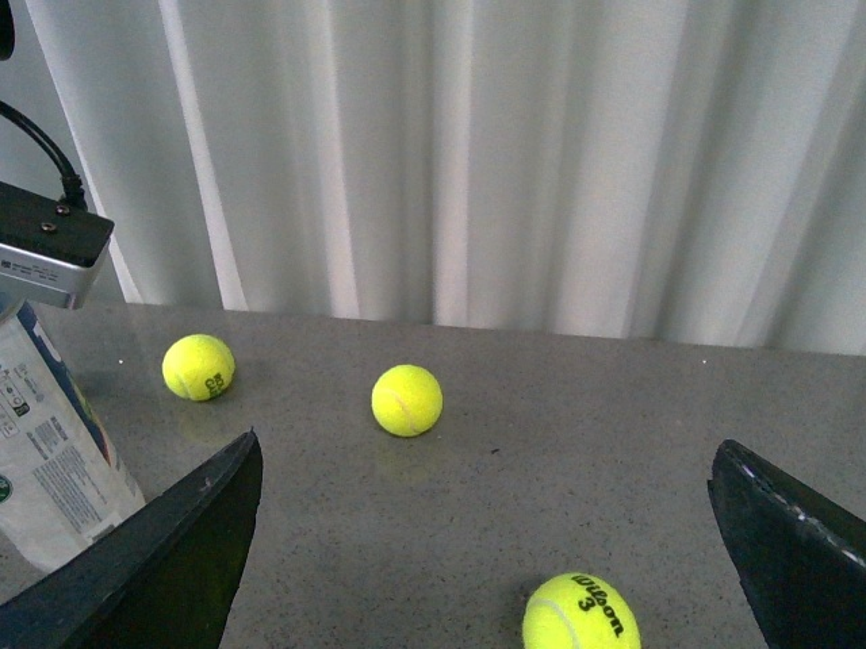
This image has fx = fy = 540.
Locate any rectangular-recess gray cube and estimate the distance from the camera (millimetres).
rectangular-recess gray cube not found
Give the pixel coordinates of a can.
(54,475)
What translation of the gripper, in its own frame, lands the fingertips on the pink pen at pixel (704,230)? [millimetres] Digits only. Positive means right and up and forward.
no pink pen in this image
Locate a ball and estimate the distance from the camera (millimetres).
(581,614), 309mm
